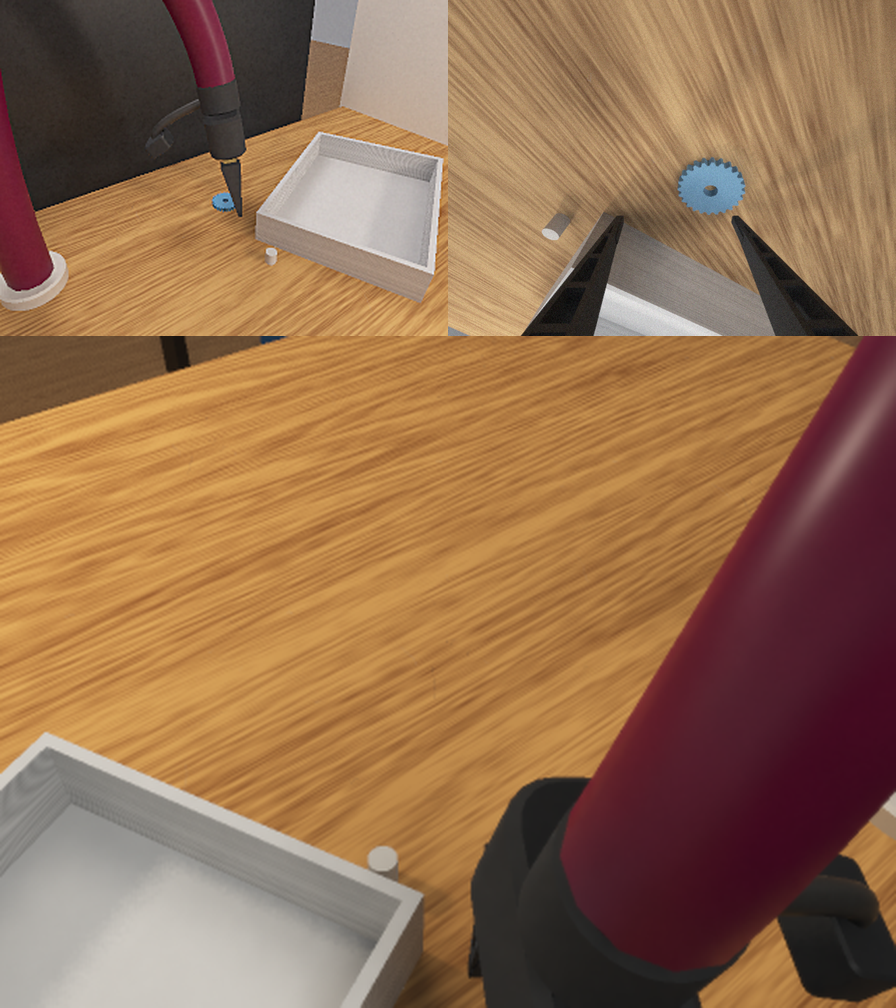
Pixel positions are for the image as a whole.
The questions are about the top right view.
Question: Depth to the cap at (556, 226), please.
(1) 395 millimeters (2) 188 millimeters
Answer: (2)

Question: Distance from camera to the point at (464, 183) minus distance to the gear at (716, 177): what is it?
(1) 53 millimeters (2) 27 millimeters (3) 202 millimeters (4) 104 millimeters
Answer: (1)

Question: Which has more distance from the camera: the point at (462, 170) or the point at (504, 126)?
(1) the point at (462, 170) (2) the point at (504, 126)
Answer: (1)

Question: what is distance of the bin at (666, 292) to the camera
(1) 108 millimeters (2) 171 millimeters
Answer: (2)

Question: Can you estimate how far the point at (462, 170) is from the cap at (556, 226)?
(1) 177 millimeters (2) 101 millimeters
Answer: (2)

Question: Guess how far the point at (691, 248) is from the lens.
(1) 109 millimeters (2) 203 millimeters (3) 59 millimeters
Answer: (2)

